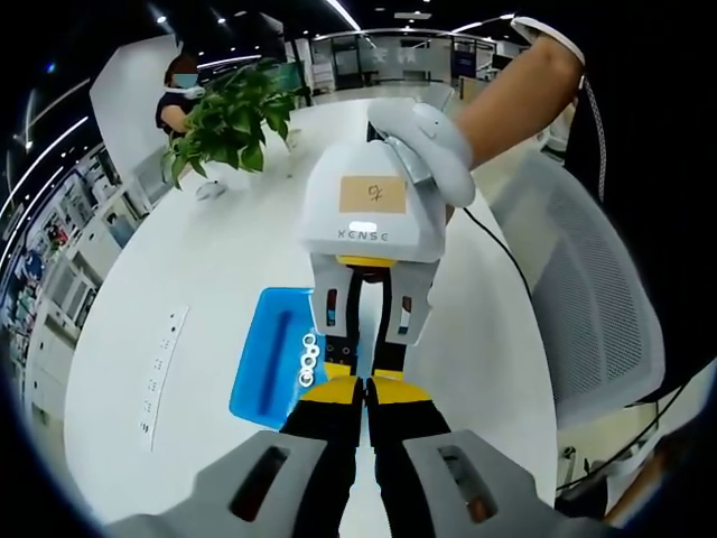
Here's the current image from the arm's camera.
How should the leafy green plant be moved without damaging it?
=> Hold it by its pot or base rather than by the leaves, and keep it upright.
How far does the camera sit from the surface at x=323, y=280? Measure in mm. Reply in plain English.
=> Somewhere near 162 millimetres.
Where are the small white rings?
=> They are in the blue tray on the white table.
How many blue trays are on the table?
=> There is one blue tray on the table.
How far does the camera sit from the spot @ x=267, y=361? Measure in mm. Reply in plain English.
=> The spot @ x=267, y=361 sits about 269 millimetres away.
